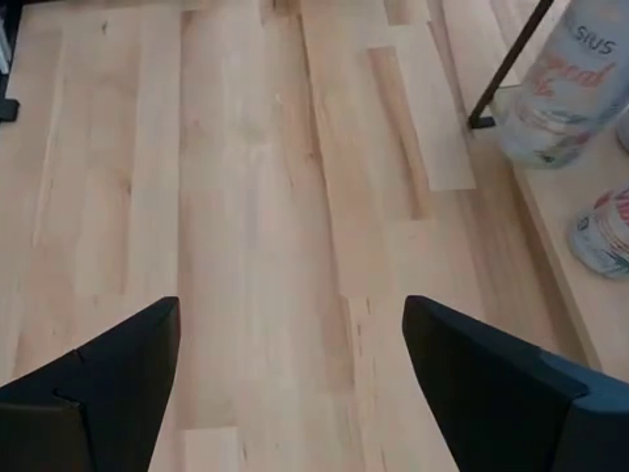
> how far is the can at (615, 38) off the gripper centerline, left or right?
17.8 centimeters to the right.
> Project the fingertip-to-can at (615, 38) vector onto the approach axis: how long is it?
Approx. 15.1 centimeters.
